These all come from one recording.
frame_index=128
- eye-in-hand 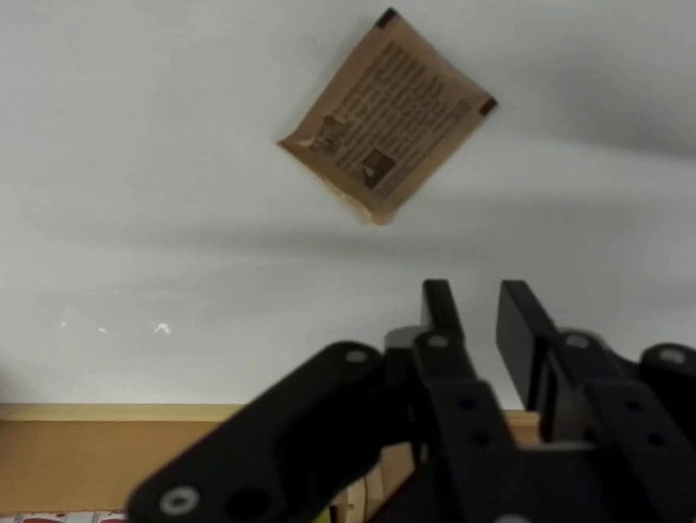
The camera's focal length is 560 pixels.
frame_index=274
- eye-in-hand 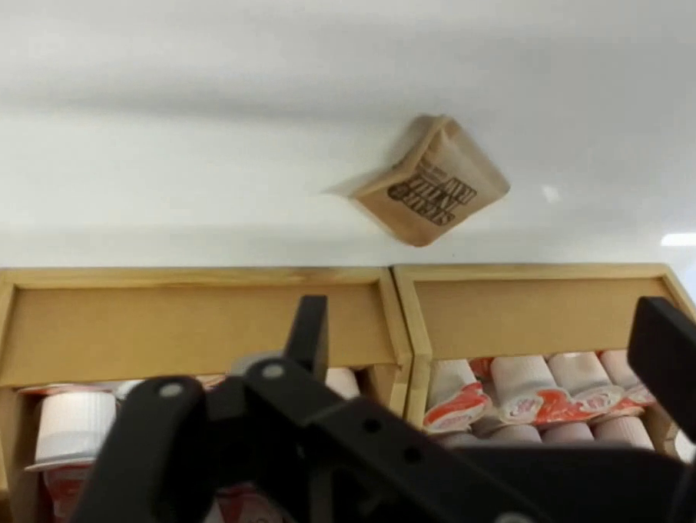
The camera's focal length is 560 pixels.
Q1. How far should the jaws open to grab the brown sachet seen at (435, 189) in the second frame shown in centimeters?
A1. 5.0

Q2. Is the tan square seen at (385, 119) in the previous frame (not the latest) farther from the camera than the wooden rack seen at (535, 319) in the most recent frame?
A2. No.

